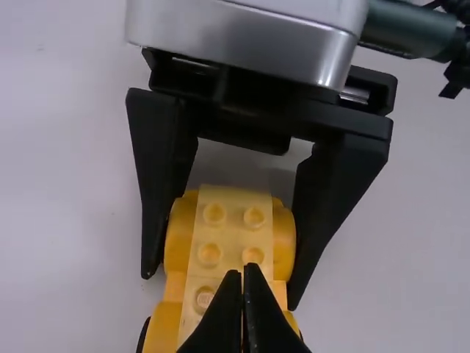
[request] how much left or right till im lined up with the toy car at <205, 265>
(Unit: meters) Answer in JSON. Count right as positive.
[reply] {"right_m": -0.013}
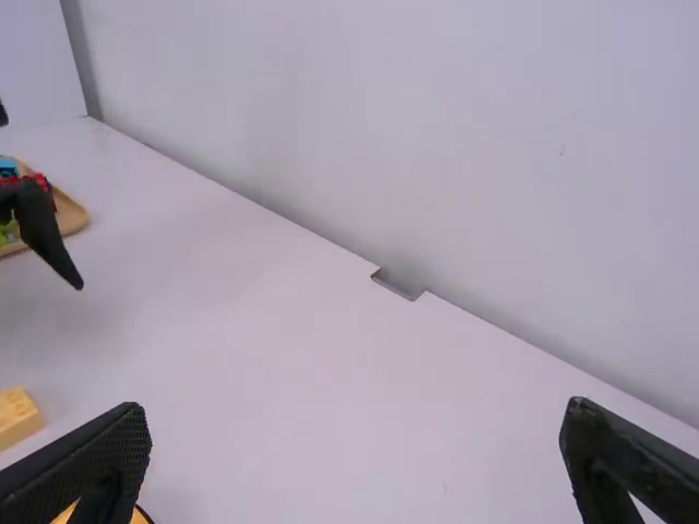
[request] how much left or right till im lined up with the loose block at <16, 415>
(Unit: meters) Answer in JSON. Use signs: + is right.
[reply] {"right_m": -0.247}
